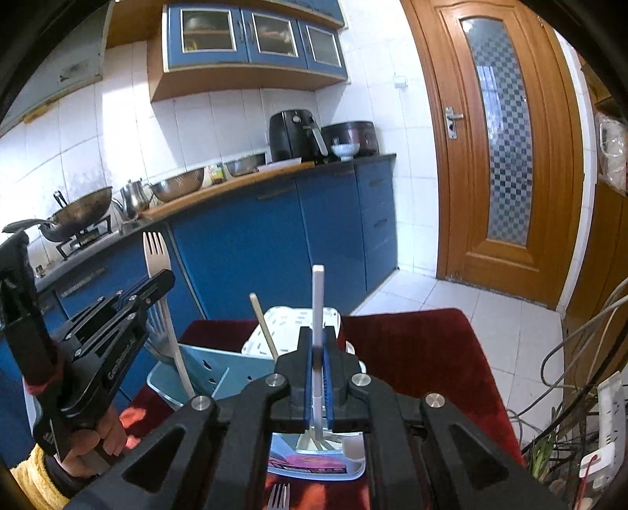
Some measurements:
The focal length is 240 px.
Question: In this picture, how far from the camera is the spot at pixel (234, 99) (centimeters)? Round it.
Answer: 100 cm.

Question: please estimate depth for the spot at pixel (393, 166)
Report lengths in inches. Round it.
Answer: 52 in.

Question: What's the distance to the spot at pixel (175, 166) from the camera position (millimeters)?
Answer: 908 mm.

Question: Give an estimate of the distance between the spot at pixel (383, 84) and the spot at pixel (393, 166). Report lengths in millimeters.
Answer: 530 mm.

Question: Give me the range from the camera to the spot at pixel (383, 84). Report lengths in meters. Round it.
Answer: 1.06 m.

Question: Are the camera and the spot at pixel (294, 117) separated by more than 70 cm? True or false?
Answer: True.

